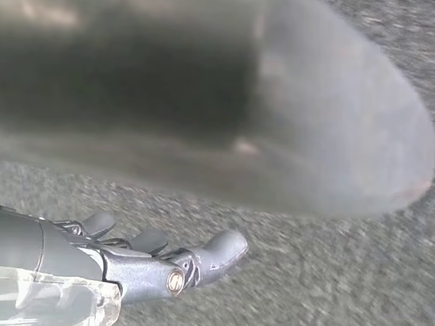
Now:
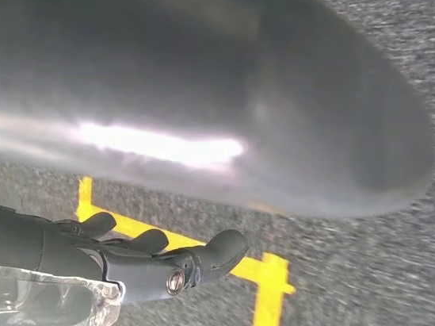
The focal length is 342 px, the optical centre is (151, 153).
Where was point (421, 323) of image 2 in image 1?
[319, 310]
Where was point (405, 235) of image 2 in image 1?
[316, 236]
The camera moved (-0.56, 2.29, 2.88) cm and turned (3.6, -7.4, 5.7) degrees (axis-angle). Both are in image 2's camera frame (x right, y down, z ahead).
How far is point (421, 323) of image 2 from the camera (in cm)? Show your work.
In image 1: (319, 310)
Lens distortion: too large to triangulate
Depth ~ 47.0 cm
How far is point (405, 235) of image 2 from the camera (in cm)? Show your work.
In image 1: (316, 236)
Lens distortion: small
With the camera's turn undone = (316, 236) rotated by (-3.6, 7.4, -5.7) degrees = (387, 246)
Shift in x = 387 - 405 = -18 px
Pixels from centre = 387 - 151 = 236 px
Depth = (focal length * move right - pixels from centre * move ahead) / shift = (342 * (-0.56) - 236 * 2.88) / (-18) = (-191.52 - 679.68) / (-18) = -871.2 / (-18) = 48.4 cm
